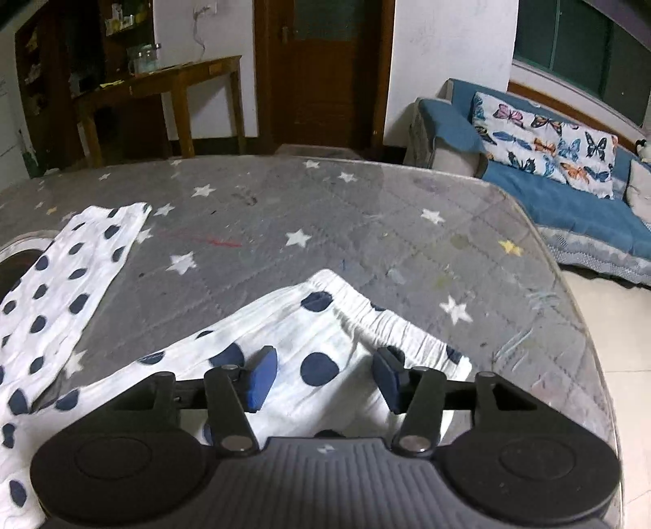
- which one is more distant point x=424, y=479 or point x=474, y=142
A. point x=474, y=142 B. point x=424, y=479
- A
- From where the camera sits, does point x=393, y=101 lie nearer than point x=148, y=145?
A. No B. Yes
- B
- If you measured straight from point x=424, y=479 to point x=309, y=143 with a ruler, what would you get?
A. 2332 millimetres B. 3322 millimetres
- A
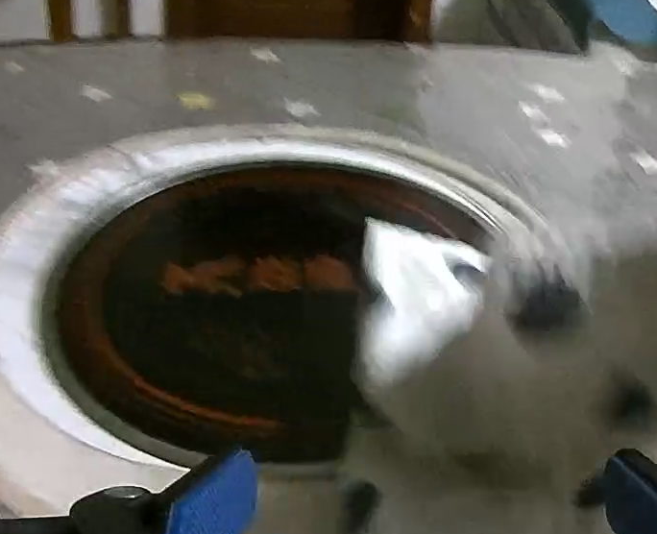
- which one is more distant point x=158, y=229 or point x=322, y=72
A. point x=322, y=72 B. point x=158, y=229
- A
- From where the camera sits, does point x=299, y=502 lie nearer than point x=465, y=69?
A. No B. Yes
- B
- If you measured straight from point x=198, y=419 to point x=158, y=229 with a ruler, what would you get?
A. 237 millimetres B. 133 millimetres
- B
